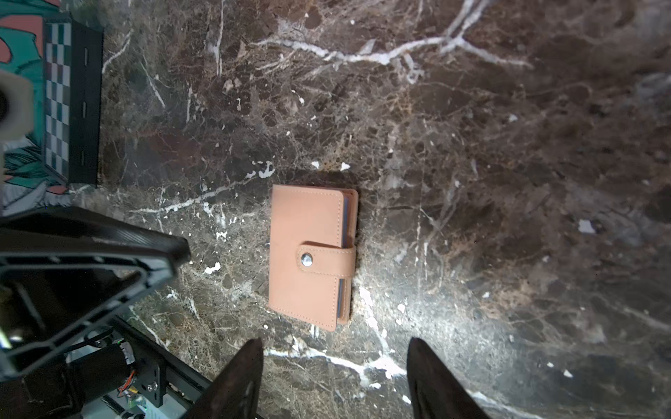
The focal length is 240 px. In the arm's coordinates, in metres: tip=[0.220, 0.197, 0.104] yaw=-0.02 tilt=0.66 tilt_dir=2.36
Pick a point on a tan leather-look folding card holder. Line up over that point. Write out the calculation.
Tan leather-look folding card holder: pixel (313, 214)
Where the gripper would land: (395, 283)
Offset right in the image ≈ -0.058 m
Offset up in the image ≈ 0.049 m
Image right, in the arm's axes = (cos(yaw), sin(yaw)) = (cos(-0.02), sin(-0.02)) = (1.000, -0.020)
Image up, in the arm's axes = (-sin(yaw), cos(yaw)) = (0.020, 1.000)
Move = offset right × image right + offset up × image up = -0.058 × (1.000, -0.020) + 0.049 × (0.020, 1.000) = (-0.057, 0.050) m
Target = tip + move = (0.220, 0.197) + (-0.057, 0.050) = (0.163, 0.247) m
Length of the move = √((-0.057)² + 0.050²) = 0.076 m
Lined up already (within 0.02 m)? 0.076 ≥ 0.02, so no
